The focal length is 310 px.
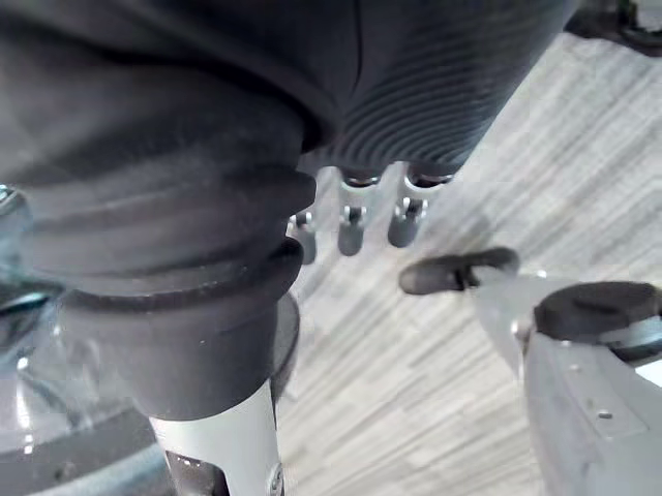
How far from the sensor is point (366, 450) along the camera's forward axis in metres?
0.920

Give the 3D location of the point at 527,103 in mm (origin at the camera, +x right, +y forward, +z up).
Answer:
(305, 466, 235)

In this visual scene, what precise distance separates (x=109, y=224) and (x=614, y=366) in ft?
1.081

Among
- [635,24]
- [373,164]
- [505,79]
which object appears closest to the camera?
[505,79]

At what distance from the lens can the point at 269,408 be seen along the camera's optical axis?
0.086 meters

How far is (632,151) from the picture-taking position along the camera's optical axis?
45.3cm

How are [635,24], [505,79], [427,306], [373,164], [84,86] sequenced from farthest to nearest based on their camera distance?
[427,306] → [635,24] → [373,164] → [505,79] → [84,86]

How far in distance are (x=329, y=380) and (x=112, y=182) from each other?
0.864 metres

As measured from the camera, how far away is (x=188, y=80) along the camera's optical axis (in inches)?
1.51

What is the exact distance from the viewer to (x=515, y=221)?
533 mm

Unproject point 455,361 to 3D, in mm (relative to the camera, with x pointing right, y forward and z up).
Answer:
(288, 680, -220)

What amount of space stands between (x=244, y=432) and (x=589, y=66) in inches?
24.13

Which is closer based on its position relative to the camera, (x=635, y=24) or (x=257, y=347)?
(x=257, y=347)

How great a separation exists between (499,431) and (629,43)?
770mm

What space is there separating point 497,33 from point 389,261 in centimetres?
58.4

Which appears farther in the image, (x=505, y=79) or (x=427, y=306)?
(x=427, y=306)

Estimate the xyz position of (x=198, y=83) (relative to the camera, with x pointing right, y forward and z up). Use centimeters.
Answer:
(-1.6, 3.9, 2.2)

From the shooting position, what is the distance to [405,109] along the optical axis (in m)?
0.071

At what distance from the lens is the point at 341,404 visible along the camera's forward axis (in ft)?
2.835

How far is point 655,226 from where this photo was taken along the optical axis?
0.480 metres

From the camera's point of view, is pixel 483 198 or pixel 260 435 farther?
pixel 483 198

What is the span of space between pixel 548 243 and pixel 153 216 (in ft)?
2.091

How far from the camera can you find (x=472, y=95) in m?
0.068
